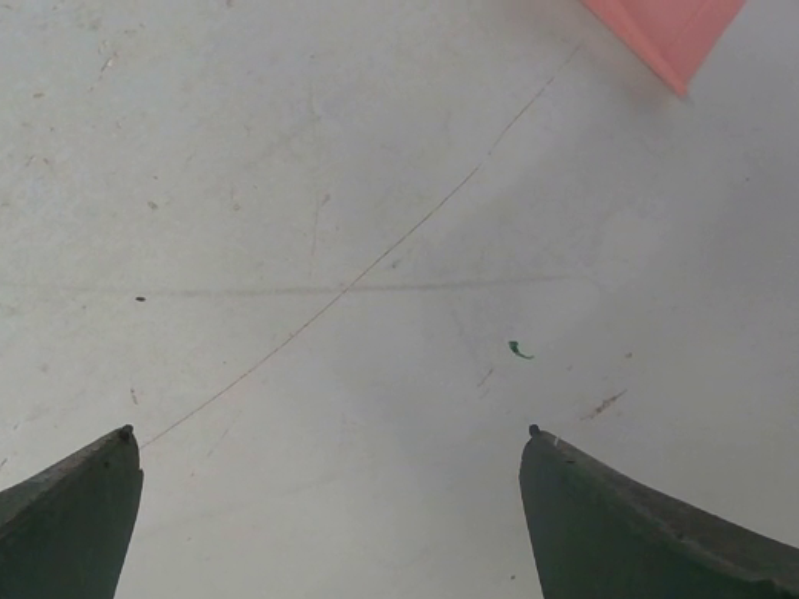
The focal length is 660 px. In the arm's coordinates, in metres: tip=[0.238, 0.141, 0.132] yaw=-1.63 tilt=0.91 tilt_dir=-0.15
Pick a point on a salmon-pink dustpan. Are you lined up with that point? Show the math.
Salmon-pink dustpan: at (672, 29)
Spot straight below the gripper: (294, 412)
Offset right in the image ≈ 0.166 m
Offset up in the image ≈ 0.169 m
Image right, in the arm's axes = (cos(yaw), sin(yaw)) = (cos(-1.63), sin(-1.63)) = (-0.059, -0.998)
Image up, in the arm's axes = (-sin(yaw), cos(yaw)) = (0.998, -0.059)
Move = offset right × image right + offset up × image up = 0.166 × (-0.059, -0.998) + 0.169 × (0.998, -0.059) = (0.159, -0.176) m
Goal = tip + move = (0.238, 0.141) + (0.159, -0.176) = (0.397, -0.035) m
Distance to move = √(0.159² + (-0.176)²) = 0.237 m
Lined up (within 0.02 m)? 0.237 ≥ 0.02, so no
